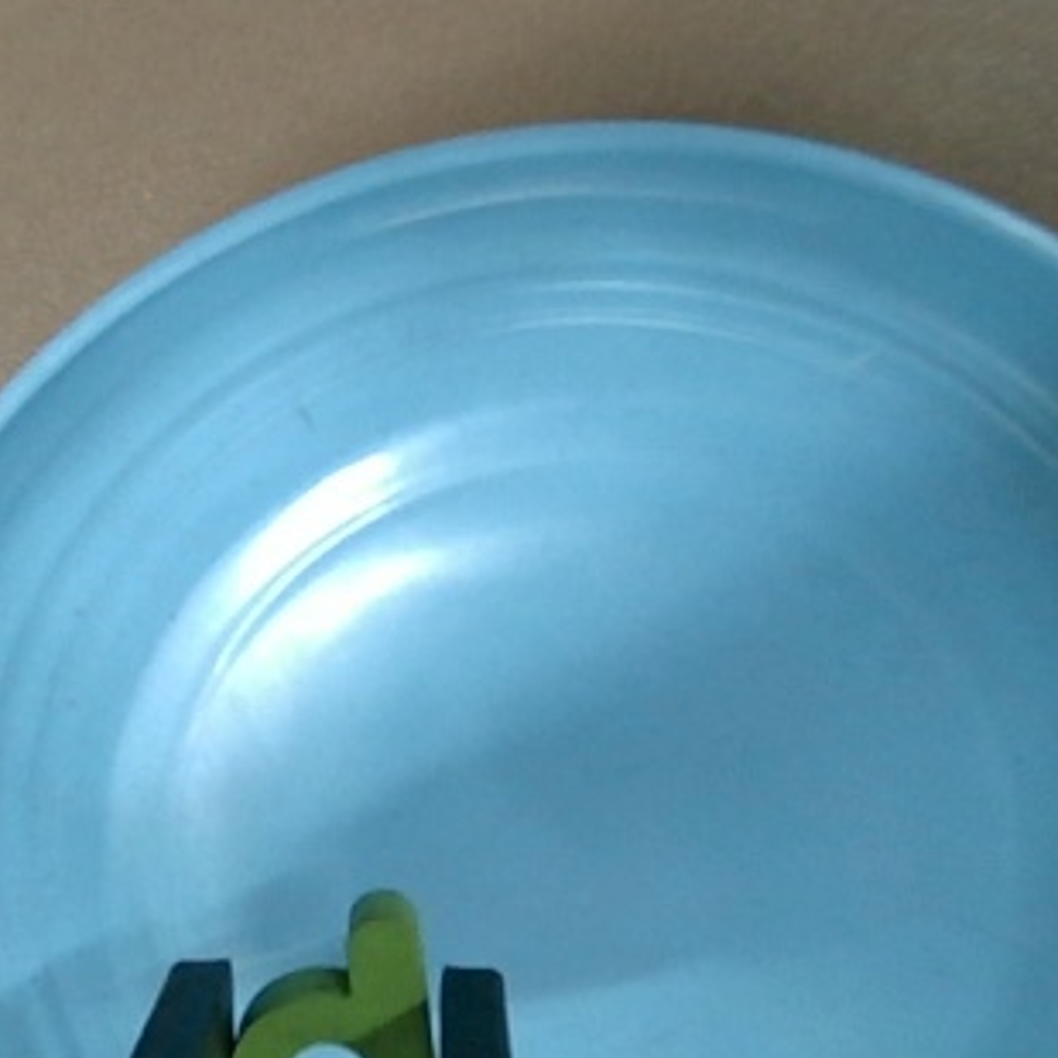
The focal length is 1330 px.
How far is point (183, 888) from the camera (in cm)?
18.8
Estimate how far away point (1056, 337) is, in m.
0.153
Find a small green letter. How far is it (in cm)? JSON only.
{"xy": [371, 1004], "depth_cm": 15.0}
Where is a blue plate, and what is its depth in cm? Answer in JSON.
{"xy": [689, 556], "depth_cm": 17.6}
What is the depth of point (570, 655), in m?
0.179
